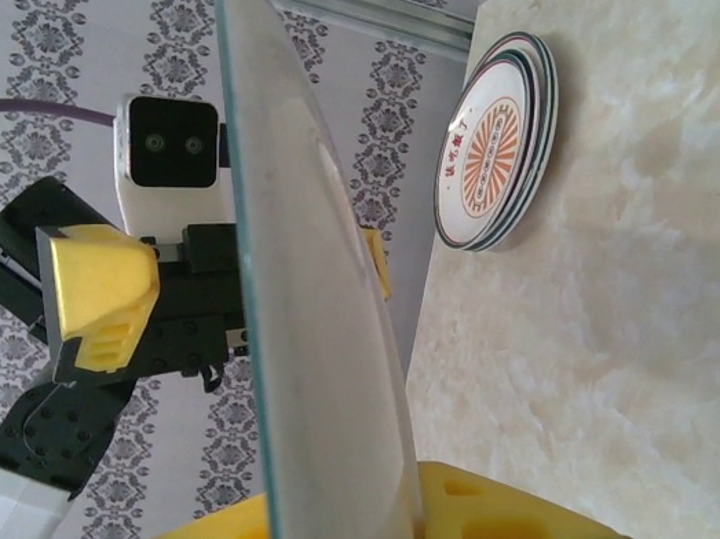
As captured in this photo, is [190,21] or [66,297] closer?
[66,297]

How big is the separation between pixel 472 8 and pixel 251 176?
2.241 feet

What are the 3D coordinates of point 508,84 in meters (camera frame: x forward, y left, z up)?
(0.476, -0.131, 0.163)

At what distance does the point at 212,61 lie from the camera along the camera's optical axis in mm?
659

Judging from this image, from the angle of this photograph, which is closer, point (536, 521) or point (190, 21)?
point (536, 521)

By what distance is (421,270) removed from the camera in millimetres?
750

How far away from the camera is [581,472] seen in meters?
0.351

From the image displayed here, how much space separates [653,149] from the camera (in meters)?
0.336

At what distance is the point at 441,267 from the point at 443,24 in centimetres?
31.2

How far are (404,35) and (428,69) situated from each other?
0.054 meters

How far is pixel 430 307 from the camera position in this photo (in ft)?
2.148

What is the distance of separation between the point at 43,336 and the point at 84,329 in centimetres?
16.2

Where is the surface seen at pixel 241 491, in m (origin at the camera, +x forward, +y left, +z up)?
(0.736, 0.162, -0.305)

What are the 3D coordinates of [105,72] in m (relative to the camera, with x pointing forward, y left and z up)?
(0.635, 0.292, 0.227)

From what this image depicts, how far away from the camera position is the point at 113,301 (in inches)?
6.88

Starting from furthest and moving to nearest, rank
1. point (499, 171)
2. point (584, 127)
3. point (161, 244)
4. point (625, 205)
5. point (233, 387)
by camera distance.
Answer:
point (233, 387) → point (499, 171) → point (584, 127) → point (625, 205) → point (161, 244)

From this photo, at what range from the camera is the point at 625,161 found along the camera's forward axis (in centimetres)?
35.8

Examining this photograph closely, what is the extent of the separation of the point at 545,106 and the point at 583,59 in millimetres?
53

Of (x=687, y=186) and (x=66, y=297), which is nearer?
(x=66, y=297)

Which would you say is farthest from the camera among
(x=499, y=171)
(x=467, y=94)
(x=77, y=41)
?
(x=77, y=41)

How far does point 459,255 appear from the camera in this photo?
597 millimetres

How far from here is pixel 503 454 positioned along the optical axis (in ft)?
1.466

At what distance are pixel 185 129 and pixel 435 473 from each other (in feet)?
0.727
